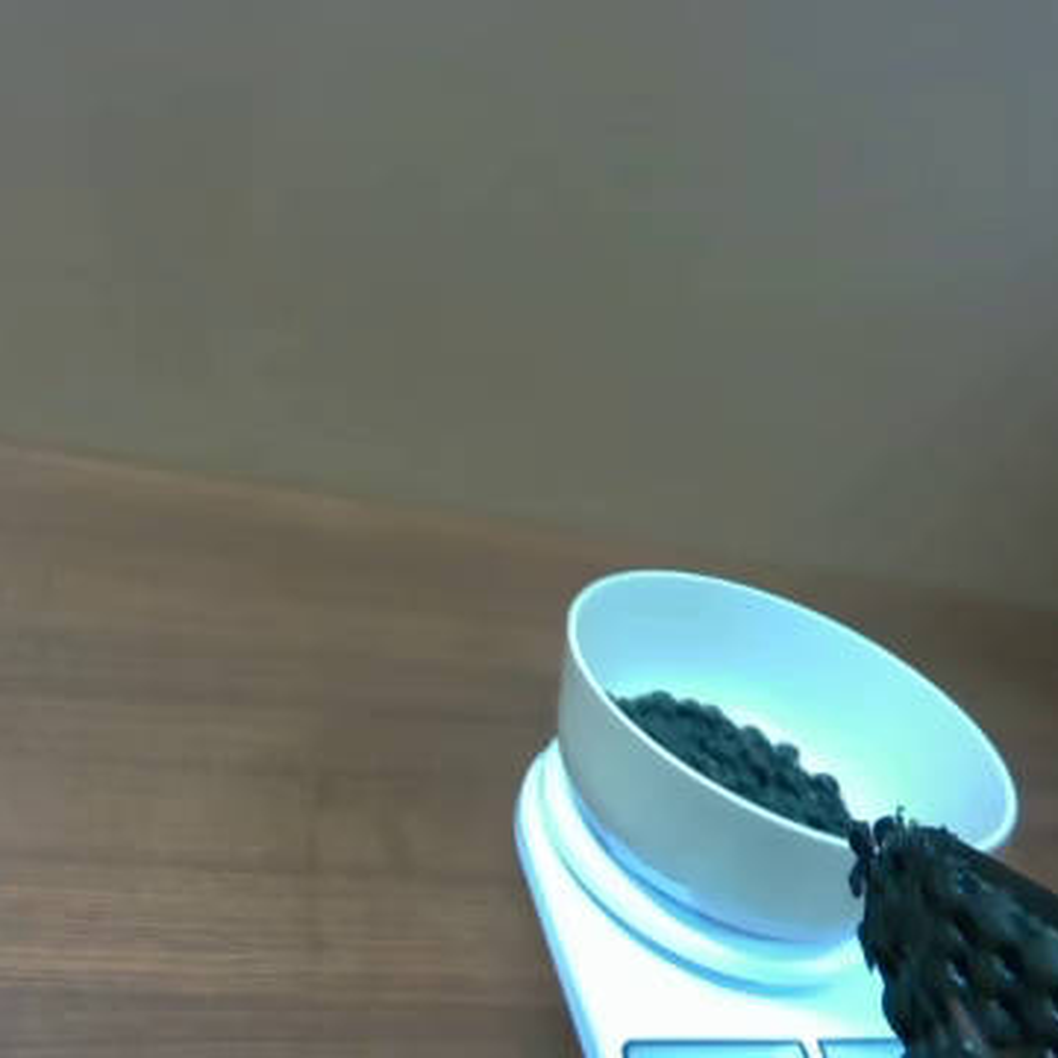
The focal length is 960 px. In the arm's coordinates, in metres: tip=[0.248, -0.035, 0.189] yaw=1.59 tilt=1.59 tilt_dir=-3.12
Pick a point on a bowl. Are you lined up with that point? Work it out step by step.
Bowl: pixel (680, 633)
Going straight down, the gripper lands: below the image
Error right in the image ≈ 0.141 m
Error up in the image ≈ 0.295 m
Image right, in the arm's axes = (cos(yaw), sin(yaw)) = (cos(1.59), sin(1.59)) = (-0.019, 1.000)
Image up, in the arm's axes = (-sin(yaw), cos(yaw)) = (-1.000, -0.019)
Move = error right × image right + error up × image up = 0.141 × (-0.019, 1.000) + 0.295 × (-1.000, -0.019) = (-0.298, 0.135) m
New position = tip + move = (0.248, -0.035) + (-0.298, 0.135) = (-0.050, 0.100) m
Distance to move = √((-0.298)² + 0.135²) = 0.327 m
Lined up (within 0.02 m)? 0.327 ≥ 0.02, so no
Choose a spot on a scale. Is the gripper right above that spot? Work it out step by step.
Scale: pixel (686, 988)
Going straight down, the gripper lands: below the image
Error right in the image ≈ 0.130 m
Error up in the image ≈ 0.152 m
Image right, in the arm's axes = (cos(yaw), sin(yaw)) = (cos(1.59), sin(1.59)) = (-0.019, 1.000)
Image up, in the arm's axes = (-sin(yaw), cos(yaw)) = (-1.000, -0.019)
Move = error right × image right + error up × image up = 0.130 × (-0.019, 1.000) + 0.152 × (-1.000, -0.019) = (-0.154, 0.127) m
New position = tip + move = (0.248, -0.035) + (-0.154, 0.127) = (0.094, 0.092) m
Distance to move = √((-0.154)² + 0.127²) = 0.200 m
Lined up (within 0.02 m)? 0.200 ≥ 0.02, so no
